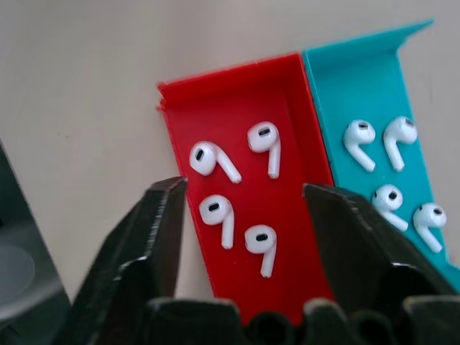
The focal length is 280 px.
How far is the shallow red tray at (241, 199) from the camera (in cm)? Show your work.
Real size ≈ 7.5 cm
Opposite edges: (191, 212), (330, 177)
Size in pixels = √((330 − 191)² + (212 − 177)²) = 143 px
Distance from the camera = focal length × real size / size in pixels = 280 × 7.5 / 143 = 14.7 cm
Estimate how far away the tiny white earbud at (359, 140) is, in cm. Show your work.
Real size ≈ 2.4 cm
Opposite edges: (359, 120), (359, 163)
Size in pixels = 163 − 120 = 43 px
Distance from the camera = focal length × real size / size in pixels = 280 × 2.4 / 43 = 15.6 cm
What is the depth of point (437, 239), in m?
0.164
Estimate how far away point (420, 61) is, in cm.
16.4
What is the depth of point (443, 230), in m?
0.162
